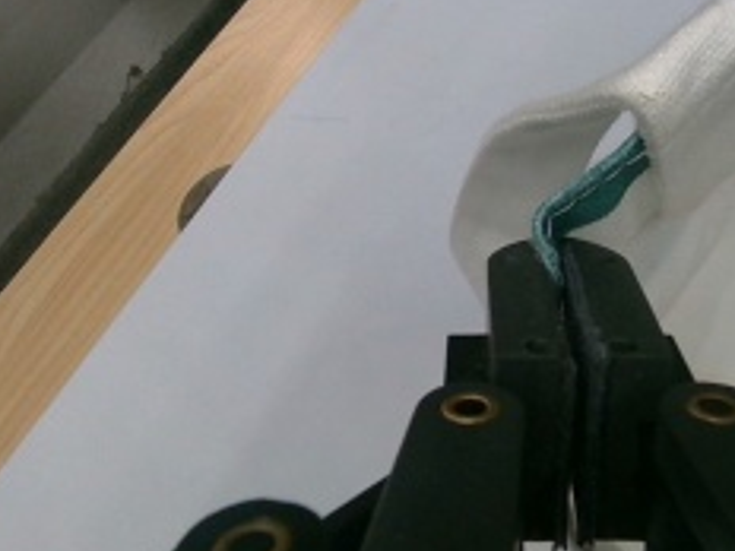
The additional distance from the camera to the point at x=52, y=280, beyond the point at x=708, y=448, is 12.2 inches.
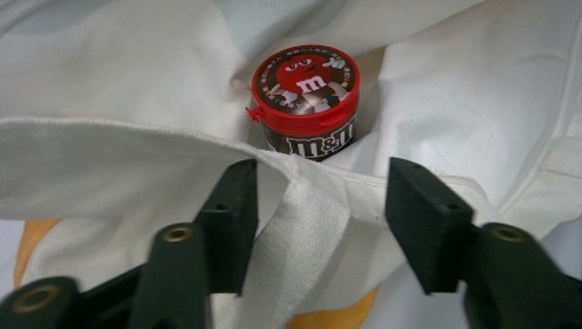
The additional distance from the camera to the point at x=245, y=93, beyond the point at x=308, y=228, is 4.3 inches.
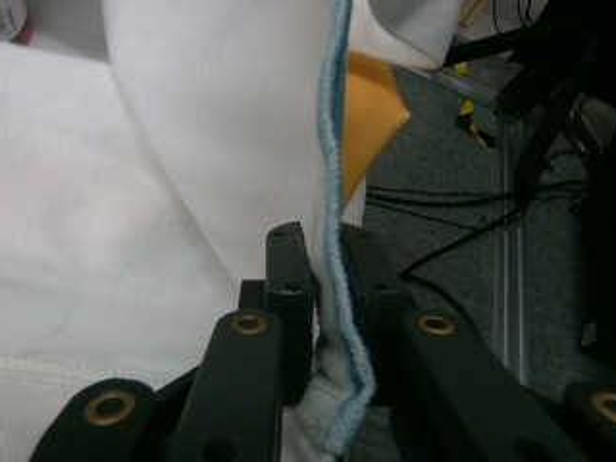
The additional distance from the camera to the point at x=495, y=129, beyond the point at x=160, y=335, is 45.1 inches.
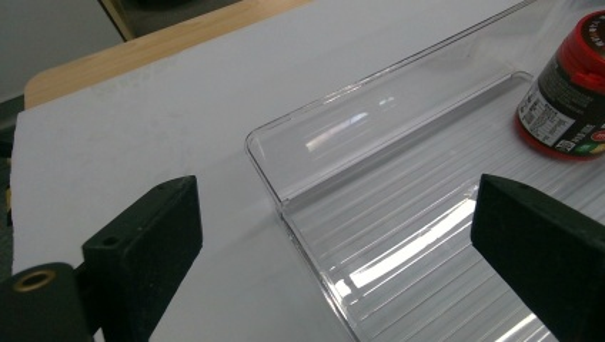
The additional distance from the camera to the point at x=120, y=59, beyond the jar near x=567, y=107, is 6.6 inches.
